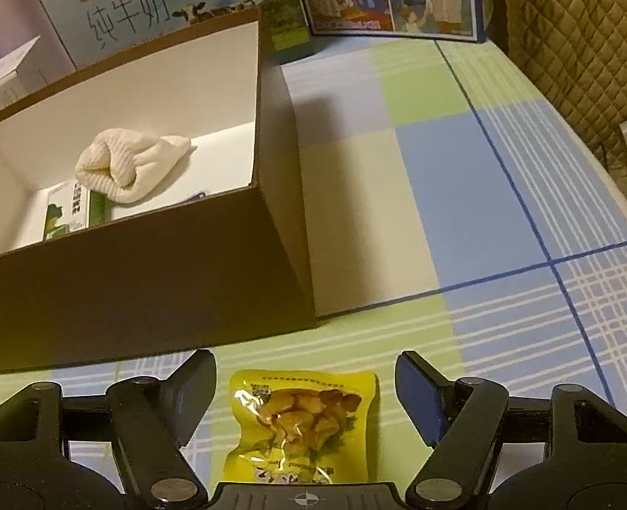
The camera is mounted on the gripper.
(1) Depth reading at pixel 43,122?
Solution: 40.0 cm
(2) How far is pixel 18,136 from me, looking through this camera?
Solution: 40.7 cm
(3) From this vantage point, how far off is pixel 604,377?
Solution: 20.8 cm
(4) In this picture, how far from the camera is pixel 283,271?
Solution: 23.3 cm
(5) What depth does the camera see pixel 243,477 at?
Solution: 21.2 cm
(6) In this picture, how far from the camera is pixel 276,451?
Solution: 21.3 cm
